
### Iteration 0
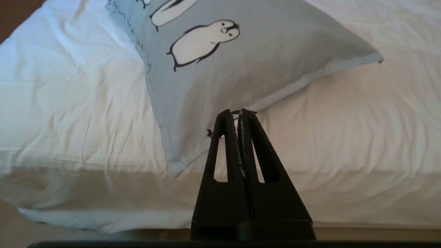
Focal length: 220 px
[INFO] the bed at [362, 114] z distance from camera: 0.40 m
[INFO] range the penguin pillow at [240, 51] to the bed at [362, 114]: 0.26 m
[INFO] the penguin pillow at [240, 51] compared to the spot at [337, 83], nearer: The penguin pillow at [240, 51]
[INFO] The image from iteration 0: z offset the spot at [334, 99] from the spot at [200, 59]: 0.10 m
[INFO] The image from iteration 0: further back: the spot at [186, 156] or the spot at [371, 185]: The spot at [371, 185]

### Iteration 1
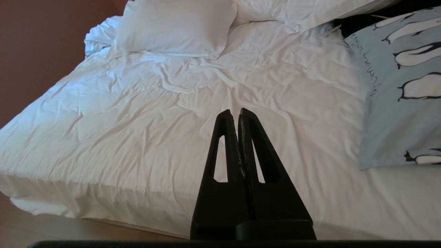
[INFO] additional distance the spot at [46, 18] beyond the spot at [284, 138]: 1.43 m
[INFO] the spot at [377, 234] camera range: 0.40 m
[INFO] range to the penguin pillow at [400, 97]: 0.43 m
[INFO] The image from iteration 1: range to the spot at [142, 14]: 1.23 m
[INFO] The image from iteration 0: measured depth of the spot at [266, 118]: 0.41 m
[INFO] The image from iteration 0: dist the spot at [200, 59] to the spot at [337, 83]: 0.30 m
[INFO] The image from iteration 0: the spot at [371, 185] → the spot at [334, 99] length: 0.17 m
